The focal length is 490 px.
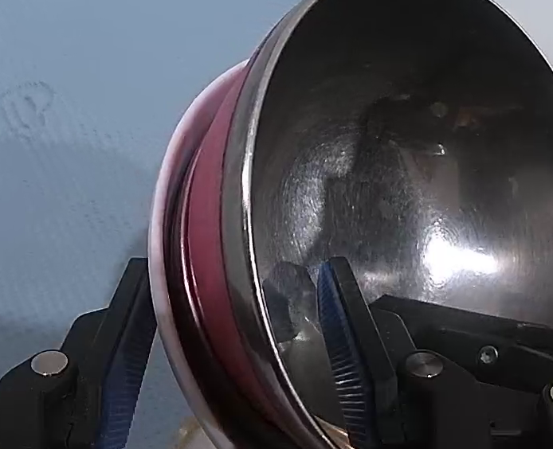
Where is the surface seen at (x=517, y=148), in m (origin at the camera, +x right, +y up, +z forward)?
(0.082, 0.023, 0.151)

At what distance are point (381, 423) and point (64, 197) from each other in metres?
0.220

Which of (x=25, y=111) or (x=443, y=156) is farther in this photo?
(x=25, y=111)

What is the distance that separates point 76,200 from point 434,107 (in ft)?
0.612

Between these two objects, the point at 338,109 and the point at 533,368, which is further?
the point at 338,109

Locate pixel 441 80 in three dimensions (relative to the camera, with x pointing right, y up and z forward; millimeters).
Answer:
(53, 44, 143)

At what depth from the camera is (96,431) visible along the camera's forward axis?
65 mm

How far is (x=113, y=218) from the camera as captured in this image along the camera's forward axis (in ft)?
0.826

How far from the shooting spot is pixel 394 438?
0.223ft

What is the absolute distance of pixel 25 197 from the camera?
0.235 meters

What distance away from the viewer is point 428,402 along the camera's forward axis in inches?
2.76

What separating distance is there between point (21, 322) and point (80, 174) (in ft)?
0.283

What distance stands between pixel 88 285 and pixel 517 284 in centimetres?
19.8

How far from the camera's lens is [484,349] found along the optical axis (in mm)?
110

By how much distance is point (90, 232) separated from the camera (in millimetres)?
245

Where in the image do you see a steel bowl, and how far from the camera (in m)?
(427, 172), 0.157 m

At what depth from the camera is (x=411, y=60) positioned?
0.138 metres

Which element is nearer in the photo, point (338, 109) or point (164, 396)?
point (338, 109)
